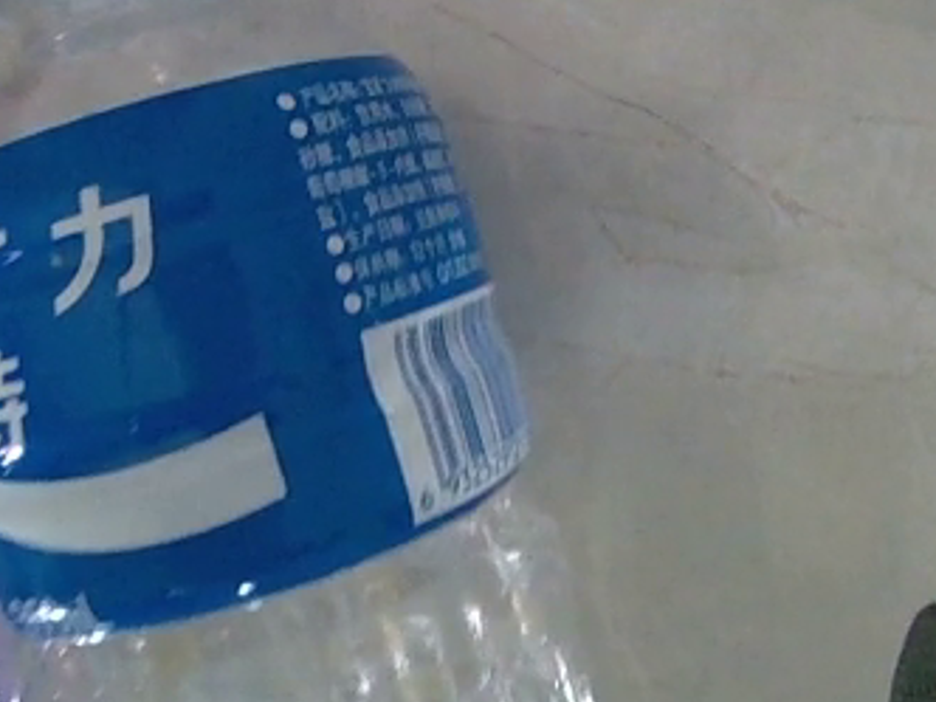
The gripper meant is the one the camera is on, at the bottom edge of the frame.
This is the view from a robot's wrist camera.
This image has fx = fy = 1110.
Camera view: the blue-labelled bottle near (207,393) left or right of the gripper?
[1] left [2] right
1

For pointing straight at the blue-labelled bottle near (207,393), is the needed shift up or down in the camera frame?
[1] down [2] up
2

